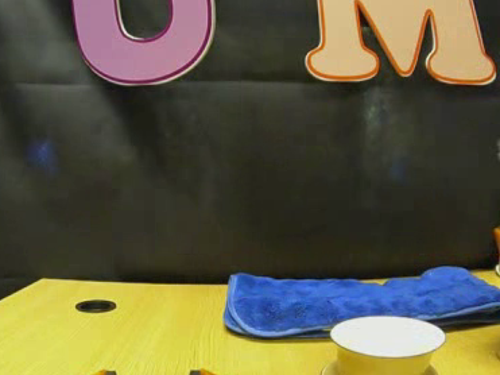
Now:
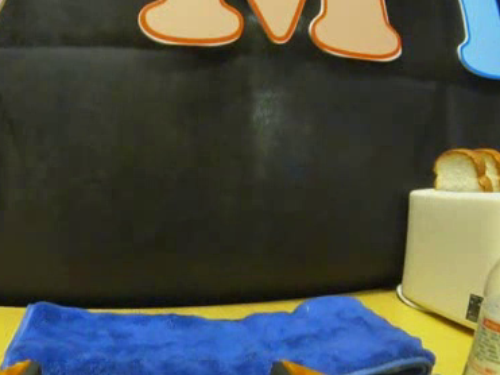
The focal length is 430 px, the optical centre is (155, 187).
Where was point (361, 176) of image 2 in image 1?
[468, 177]
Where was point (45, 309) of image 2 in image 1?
[244, 278]
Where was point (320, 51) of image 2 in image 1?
[435, 80]
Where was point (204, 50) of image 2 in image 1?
[352, 84]
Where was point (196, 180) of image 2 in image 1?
[348, 182]
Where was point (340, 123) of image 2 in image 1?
[451, 137]
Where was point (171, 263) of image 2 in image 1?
[329, 247]
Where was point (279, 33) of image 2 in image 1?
[405, 68]
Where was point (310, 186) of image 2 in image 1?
[430, 187]
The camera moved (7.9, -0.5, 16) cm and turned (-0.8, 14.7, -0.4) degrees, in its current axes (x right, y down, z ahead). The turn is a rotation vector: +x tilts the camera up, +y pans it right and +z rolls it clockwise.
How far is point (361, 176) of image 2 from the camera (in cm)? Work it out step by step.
In image 1: (468, 177)
Lens distortion: too large to triangulate
Estimated depth ≈ 48.4 cm
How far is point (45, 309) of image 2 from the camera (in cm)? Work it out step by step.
In image 1: (244, 278)
Lens distortion: too large to triangulate
Estimated depth ≈ 37.9 cm
